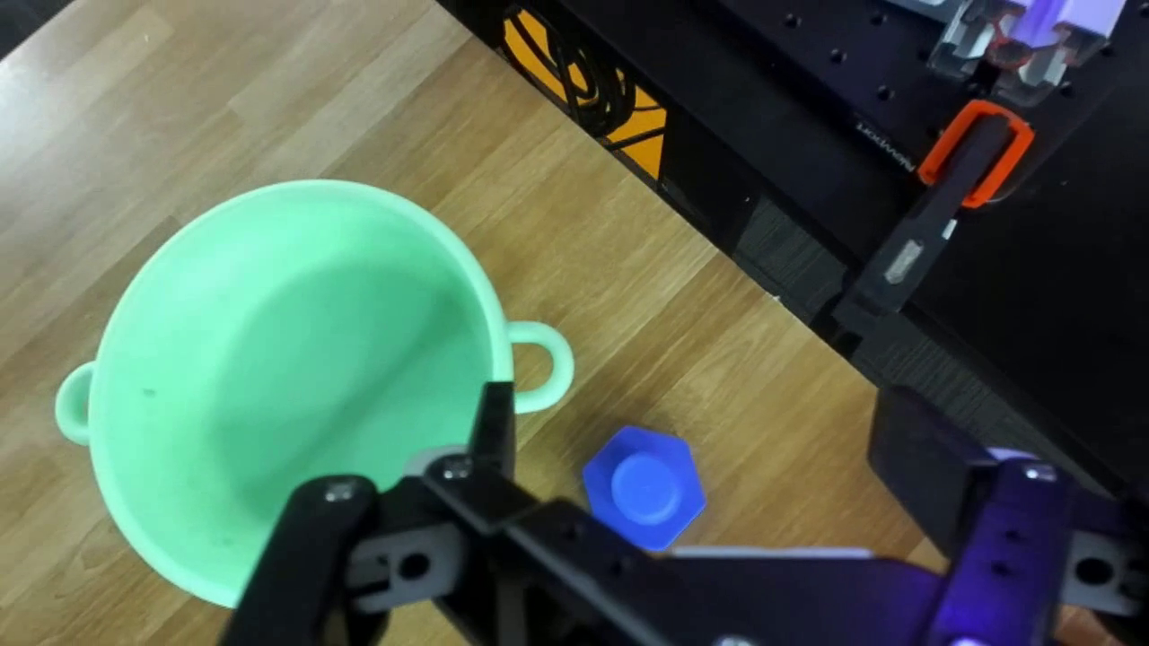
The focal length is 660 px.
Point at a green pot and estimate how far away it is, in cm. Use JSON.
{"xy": [313, 359], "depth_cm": 29.5}
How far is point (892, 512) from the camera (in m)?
0.259
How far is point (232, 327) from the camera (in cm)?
29.7
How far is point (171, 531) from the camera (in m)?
0.247
